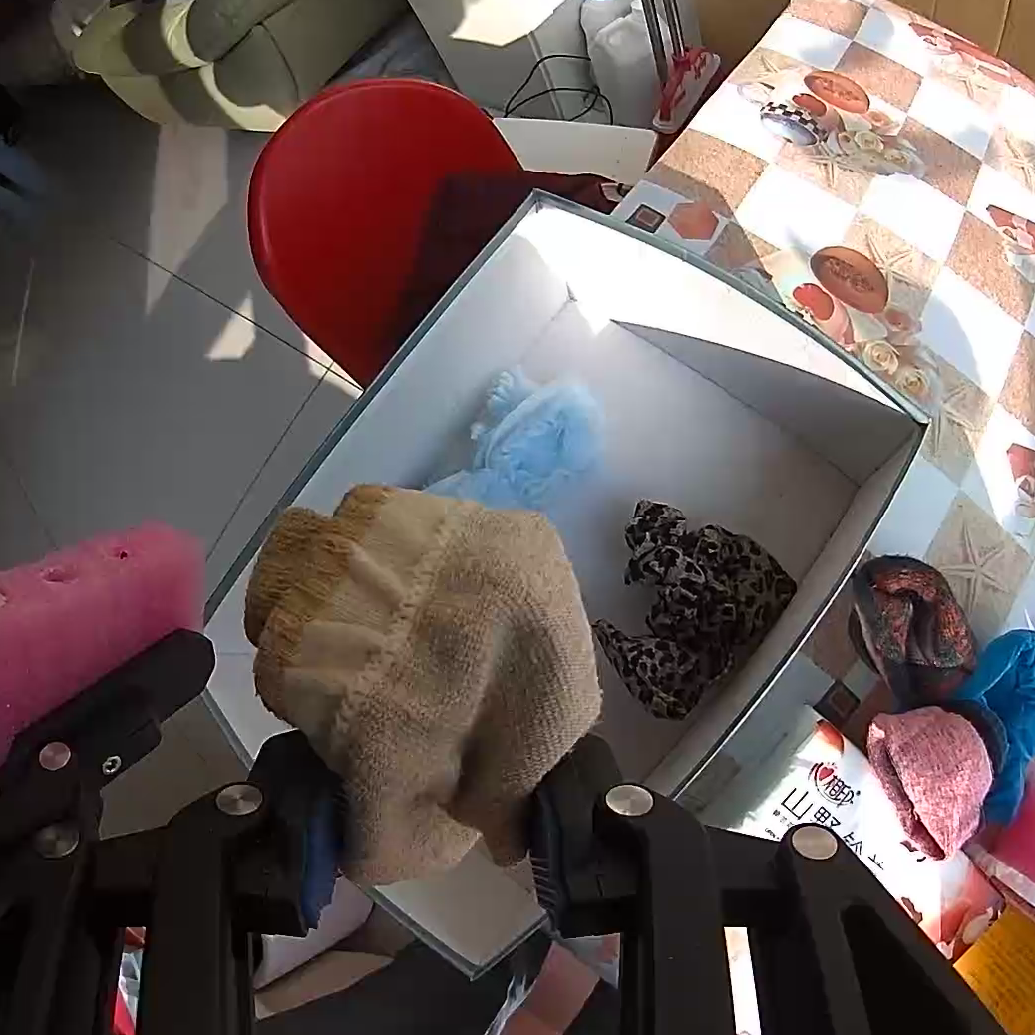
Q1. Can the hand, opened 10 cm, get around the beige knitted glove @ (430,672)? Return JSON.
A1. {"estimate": true}

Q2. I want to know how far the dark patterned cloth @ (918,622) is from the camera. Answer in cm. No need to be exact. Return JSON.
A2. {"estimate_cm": 20}

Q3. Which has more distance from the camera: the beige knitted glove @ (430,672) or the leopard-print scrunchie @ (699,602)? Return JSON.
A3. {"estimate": "leopard-print scrunchie"}

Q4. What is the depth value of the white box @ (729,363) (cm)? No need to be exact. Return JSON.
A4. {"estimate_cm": 28}

